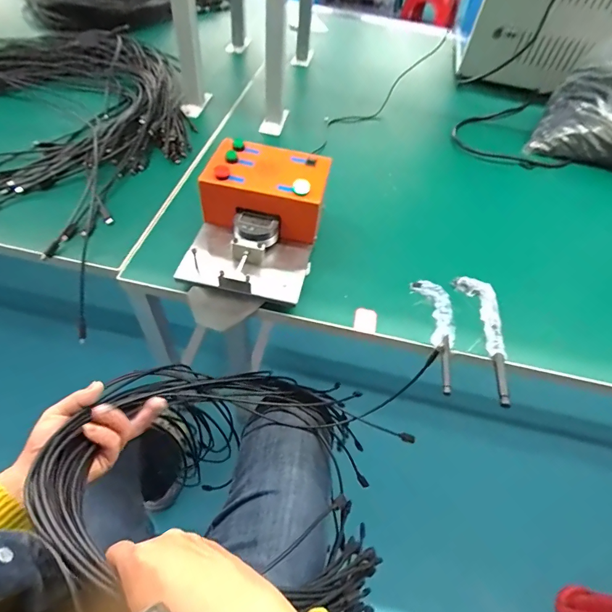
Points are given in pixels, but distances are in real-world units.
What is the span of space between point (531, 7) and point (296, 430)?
1.030 meters

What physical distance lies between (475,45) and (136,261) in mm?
940

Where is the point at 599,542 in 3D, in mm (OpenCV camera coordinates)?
(1037, 835, 1348)

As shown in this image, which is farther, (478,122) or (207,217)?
(478,122)

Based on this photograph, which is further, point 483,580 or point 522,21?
point 483,580

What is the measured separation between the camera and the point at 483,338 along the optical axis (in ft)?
1.533

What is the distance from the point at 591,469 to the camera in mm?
1339

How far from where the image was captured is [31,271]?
1.332 m

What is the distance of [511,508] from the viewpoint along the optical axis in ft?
4.788

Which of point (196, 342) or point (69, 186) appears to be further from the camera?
point (196, 342)

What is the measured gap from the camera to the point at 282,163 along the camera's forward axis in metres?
0.505

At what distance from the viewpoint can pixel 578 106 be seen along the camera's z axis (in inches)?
30.07

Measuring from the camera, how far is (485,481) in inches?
58.30

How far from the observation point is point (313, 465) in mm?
487

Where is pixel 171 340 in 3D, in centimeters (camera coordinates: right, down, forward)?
(-44.6, 11.5, 126.5)

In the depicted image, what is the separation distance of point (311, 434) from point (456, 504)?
4.376ft

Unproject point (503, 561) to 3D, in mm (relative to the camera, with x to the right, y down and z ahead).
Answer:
(756, 978, 1462)

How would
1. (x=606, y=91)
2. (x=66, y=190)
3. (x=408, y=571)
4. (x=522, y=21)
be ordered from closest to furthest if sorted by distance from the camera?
(x=66, y=190)
(x=606, y=91)
(x=522, y=21)
(x=408, y=571)

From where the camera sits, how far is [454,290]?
1.707ft

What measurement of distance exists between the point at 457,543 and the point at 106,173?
5.730 feet

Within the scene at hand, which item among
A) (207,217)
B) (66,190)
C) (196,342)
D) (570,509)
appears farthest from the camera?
(570,509)

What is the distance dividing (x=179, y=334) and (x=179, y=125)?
0.730m

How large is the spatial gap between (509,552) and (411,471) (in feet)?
1.465
